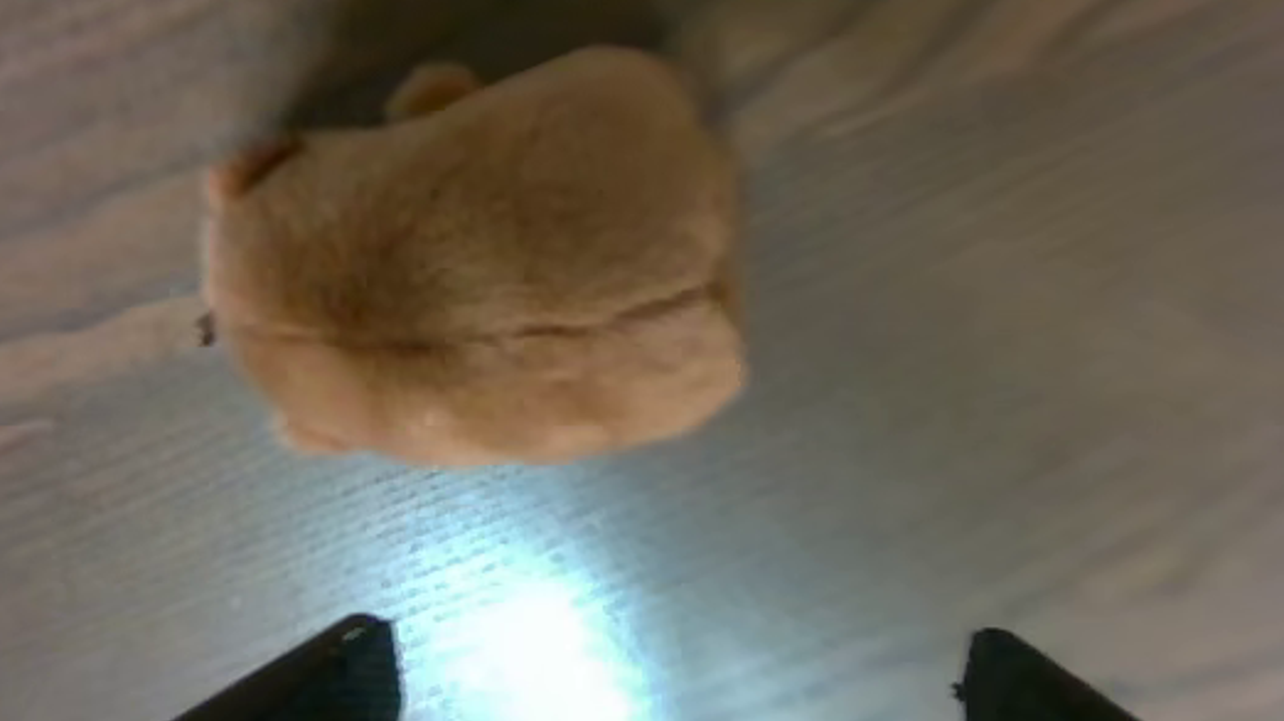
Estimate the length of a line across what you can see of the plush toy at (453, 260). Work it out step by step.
Real size ~ 10.1 cm
Opposite edges: (204, 270), (732, 249)
Apparent size = sqrt((732 - 204)**2 + (270 - 249)**2) = 528 px
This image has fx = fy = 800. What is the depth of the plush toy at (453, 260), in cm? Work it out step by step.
Depth = focal length * real size / apparent size = 800 * 10.1 / 528 = 15.3 cm
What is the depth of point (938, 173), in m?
0.220
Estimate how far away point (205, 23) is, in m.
0.190
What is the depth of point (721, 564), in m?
0.241
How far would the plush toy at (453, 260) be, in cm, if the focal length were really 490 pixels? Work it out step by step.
Depth = focal length * real size / apparent size = 490 * 10.1 / 528 = 9.4 cm
